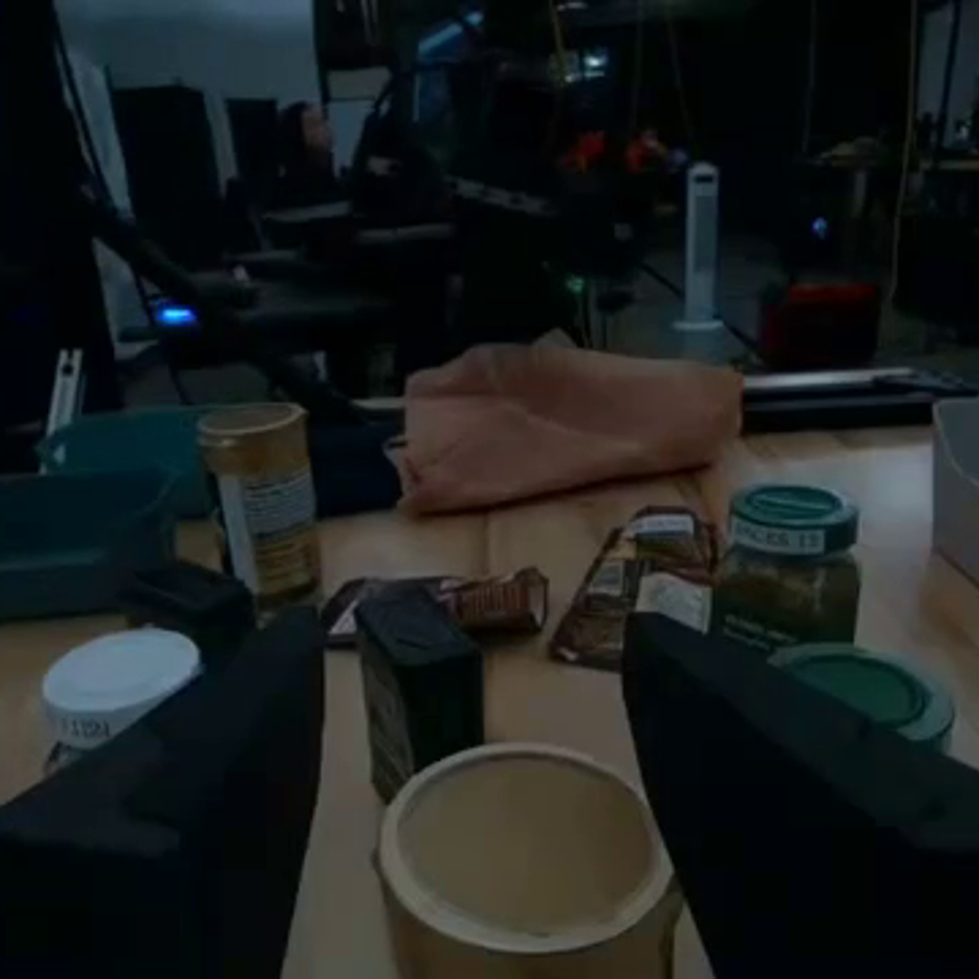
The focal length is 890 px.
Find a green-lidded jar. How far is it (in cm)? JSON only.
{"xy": [787, 596], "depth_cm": 31.7}
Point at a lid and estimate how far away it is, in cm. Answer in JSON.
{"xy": [787, 518], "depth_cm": 31.6}
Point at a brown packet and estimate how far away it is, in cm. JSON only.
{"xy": [654, 567], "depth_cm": 48.5}
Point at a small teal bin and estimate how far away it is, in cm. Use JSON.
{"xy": [1, 572], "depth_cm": 50.2}
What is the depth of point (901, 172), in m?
3.221
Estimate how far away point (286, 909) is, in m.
0.086
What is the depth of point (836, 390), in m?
0.789
